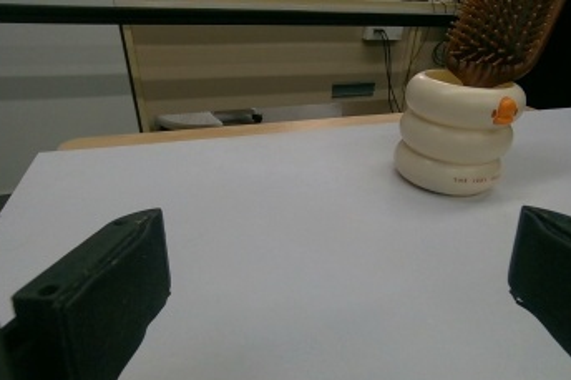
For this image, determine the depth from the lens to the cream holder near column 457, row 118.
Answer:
29.6 cm
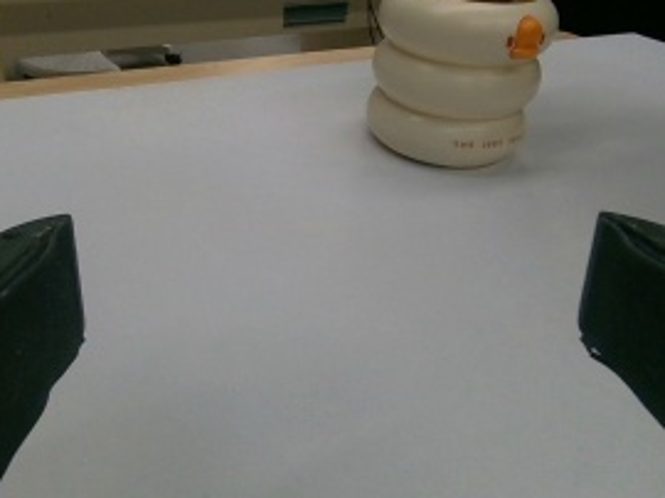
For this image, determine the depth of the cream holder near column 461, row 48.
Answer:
28.7 cm
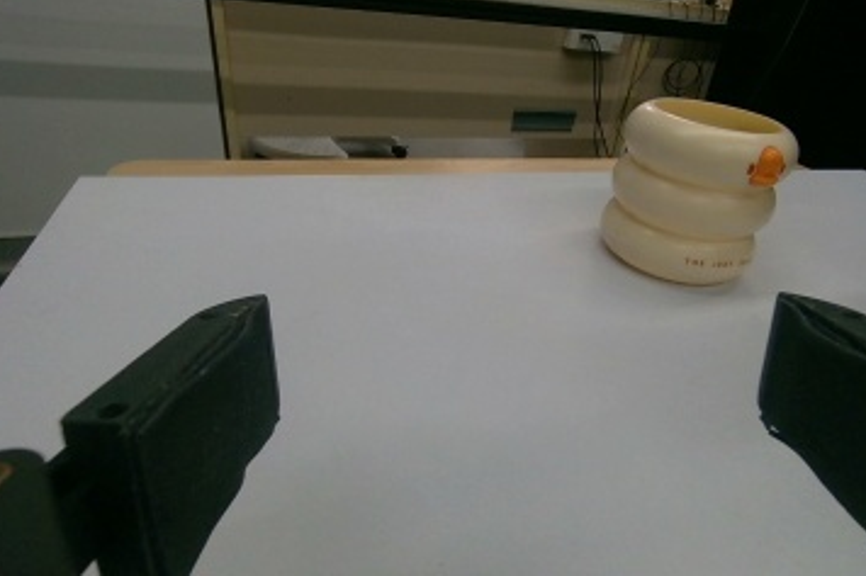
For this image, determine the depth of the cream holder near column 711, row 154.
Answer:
29.2 cm
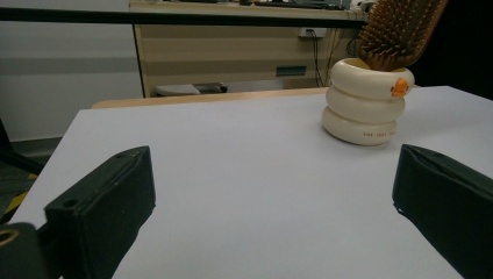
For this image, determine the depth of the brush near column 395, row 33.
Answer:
31.4 cm
